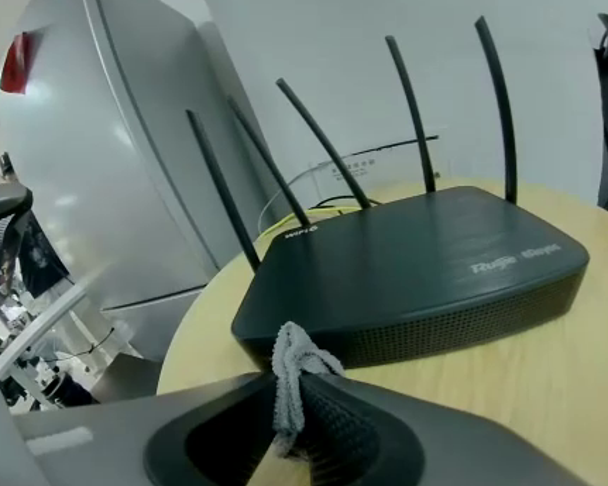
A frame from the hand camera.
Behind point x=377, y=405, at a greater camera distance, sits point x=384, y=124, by 0.36 m.
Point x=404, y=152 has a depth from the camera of 0.42 m.
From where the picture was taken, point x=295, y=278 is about 0.16 m away.
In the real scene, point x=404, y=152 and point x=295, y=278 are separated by 0.40 m, point to point.
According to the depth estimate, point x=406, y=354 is 0.10 m from the camera.
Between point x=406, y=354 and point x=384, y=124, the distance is 0.47 m.
